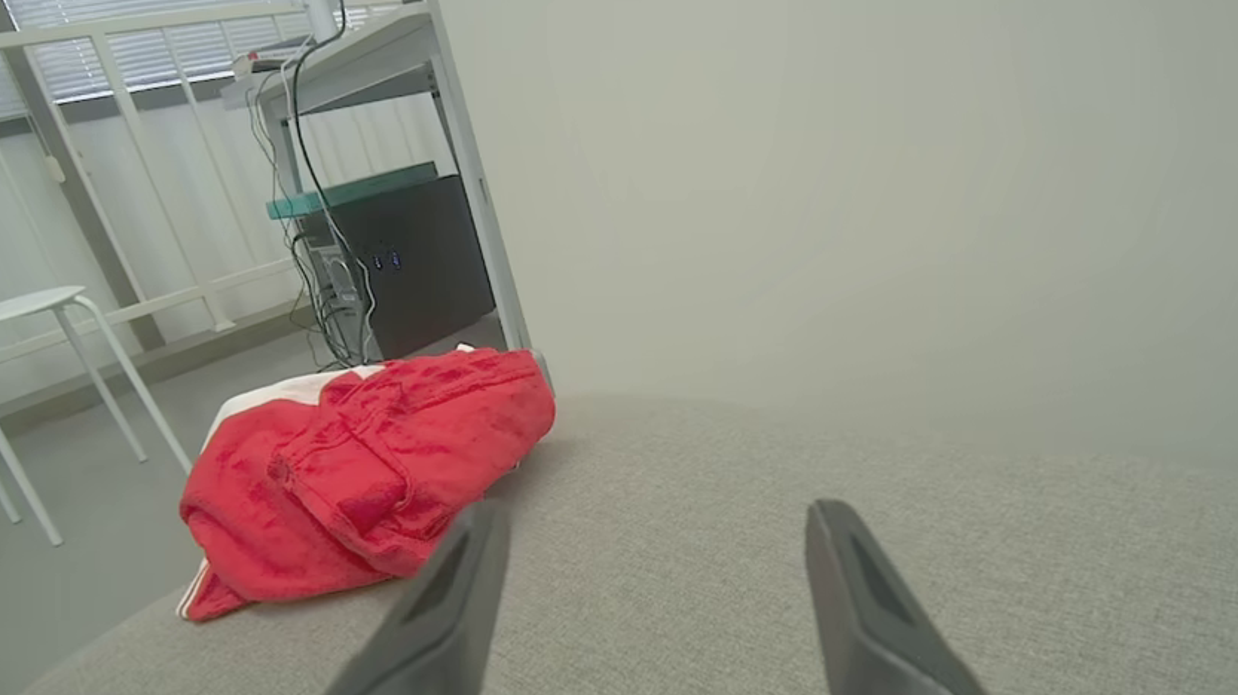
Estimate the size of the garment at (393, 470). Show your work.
Real span ≈ 19.7 cm
Endpoints: (183, 516), (538, 439)
Apparent span = √((538 - 183)² + (516 - 439)²) = 363 px
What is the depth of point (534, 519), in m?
0.406
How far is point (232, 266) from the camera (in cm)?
263.4
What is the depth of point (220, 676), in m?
0.345
